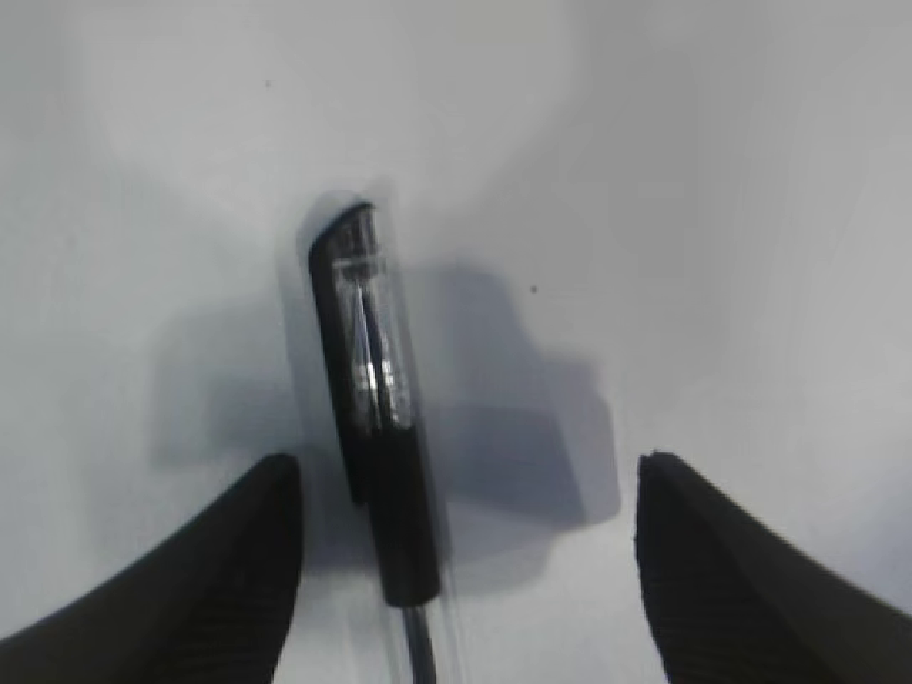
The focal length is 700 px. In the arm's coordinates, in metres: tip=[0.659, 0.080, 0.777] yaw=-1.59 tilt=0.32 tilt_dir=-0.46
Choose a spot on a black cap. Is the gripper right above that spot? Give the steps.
Black cap: pixel (374, 426)
Where the gripper would land: (466, 493)
Offset right in the picture ≈ -0.017 m
Offset up in the picture ≈ 0.014 m
Picture right, in the arm's axes = (cos(yaw), sin(yaw)) = (cos(-1.59), sin(-1.59)) = (-0.019, -1.000)
Picture up, in the arm's axes = (-sin(yaw), cos(yaw)) = (1.000, -0.019)
Move = offset right × picture right + offset up × picture up = -0.017 × (-0.019, -1.000) + 0.014 × (1.000, -0.019) = (0.014, 0.017) m
Goal = tip + move = (0.659, 0.080) + (0.014, 0.017) = (0.673, 0.097) m
Distance to move = √(0.014² + 0.017²) = 0.022 m
Lined up (within 0.02 m)? 0.022 ≥ 0.02, so no
